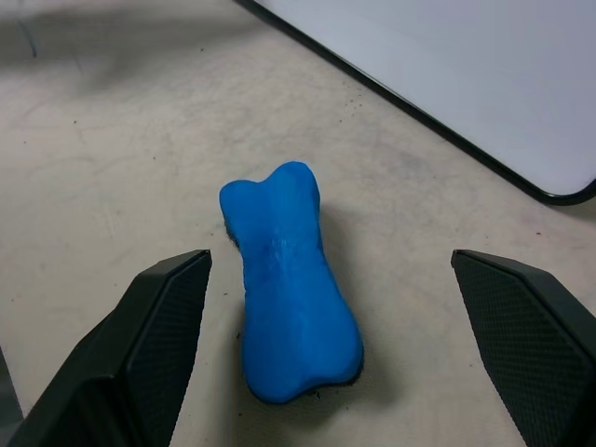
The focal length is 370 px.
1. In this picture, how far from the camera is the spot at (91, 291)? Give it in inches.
5.1
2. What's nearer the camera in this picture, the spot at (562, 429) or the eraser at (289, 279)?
spot at (562, 429)
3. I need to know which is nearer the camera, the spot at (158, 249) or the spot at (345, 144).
spot at (158, 249)
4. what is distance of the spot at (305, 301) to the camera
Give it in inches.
4.2
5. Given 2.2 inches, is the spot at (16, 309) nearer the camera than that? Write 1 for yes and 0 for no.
0
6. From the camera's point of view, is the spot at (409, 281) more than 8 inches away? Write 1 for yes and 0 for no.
0
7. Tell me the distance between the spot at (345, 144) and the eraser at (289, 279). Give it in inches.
3.4
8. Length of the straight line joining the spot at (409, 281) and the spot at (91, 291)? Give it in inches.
4.5
